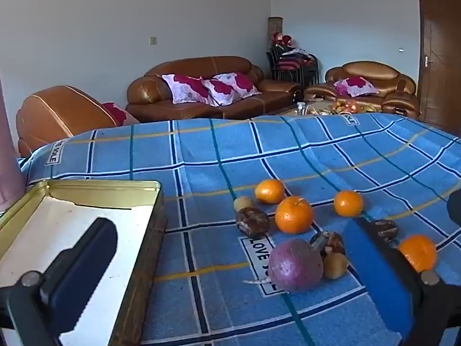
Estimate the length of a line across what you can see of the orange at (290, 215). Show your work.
True size ≈ 4.5 cm
Edge pixels: (274, 215), (313, 215)
Size in pixels = 313 - 274 = 39 px
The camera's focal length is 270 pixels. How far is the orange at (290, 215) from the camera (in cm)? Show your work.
Distance from the camera = focal length · true size / size in pixels = 270 · 4.5 / 39 = 31.2 cm
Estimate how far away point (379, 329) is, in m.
0.166
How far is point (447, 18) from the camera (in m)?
2.806
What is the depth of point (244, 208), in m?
0.319
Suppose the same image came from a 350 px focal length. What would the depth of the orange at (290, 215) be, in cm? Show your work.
Distance from the camera = focal length · true size / size in pixels = 350 · 4.5 / 39 = 40.4 cm
